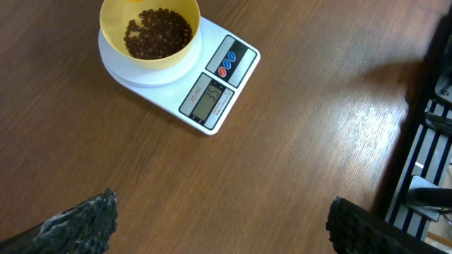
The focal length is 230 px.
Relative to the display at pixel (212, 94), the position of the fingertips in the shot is lower.
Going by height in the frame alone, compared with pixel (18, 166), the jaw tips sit lower.
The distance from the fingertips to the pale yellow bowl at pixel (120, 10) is 308mm.
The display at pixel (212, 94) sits 249mm from the gripper's fingertips.
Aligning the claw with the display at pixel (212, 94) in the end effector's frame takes 19mm to the left and 30mm down.
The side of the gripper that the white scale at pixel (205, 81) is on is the left.
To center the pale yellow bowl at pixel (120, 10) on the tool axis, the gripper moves 139mm to the left and 78mm up.
